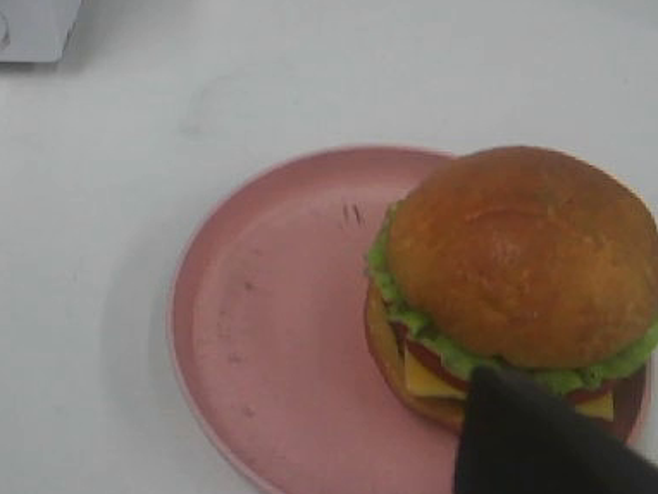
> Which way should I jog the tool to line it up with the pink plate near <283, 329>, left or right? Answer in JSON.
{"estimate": "right"}
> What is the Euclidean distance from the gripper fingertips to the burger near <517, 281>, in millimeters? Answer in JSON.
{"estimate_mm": 222}
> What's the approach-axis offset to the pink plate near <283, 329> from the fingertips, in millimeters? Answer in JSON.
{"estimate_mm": 258}
